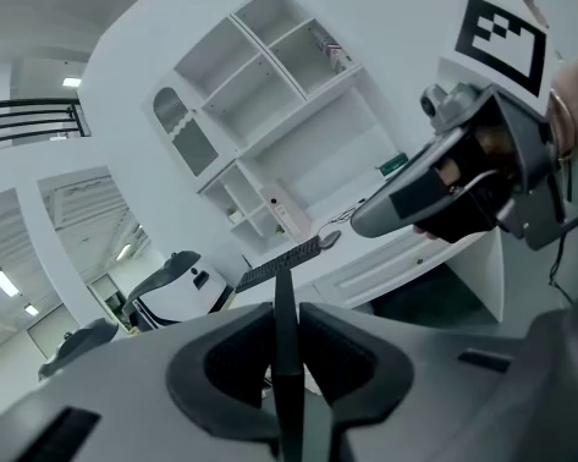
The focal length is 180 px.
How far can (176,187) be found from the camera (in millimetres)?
1310

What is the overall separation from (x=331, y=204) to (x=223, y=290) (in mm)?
985

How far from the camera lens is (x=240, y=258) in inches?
56.87

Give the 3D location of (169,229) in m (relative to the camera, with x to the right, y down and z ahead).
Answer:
(-1.090, 0.001, 1.506)

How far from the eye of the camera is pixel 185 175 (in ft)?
2.82

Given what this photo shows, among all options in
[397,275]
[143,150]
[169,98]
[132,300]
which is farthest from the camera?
[143,150]

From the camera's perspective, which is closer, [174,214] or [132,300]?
[132,300]

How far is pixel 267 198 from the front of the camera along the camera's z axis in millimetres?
839

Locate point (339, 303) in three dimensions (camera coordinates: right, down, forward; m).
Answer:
(0.160, 0.236, 0.571)

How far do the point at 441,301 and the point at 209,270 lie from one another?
1580 mm

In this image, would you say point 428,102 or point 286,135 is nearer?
point 428,102

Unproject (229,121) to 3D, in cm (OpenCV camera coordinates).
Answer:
(-36.1, -65.2, 95.8)

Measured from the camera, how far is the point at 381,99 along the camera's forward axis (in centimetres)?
64.0

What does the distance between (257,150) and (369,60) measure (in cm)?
69.0

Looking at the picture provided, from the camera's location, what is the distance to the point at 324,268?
0.57 meters

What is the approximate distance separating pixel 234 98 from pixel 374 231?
1.06 meters

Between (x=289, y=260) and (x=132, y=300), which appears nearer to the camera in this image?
(x=289, y=260)

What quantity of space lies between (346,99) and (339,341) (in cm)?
111.1

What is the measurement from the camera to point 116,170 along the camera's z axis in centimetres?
139.4

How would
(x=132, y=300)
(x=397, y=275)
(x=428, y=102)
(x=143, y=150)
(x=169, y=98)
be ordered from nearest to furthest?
(x=428, y=102), (x=397, y=275), (x=169, y=98), (x=132, y=300), (x=143, y=150)

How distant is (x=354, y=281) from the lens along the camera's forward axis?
52.9cm

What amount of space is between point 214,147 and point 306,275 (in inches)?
27.64

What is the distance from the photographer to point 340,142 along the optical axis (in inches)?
36.75
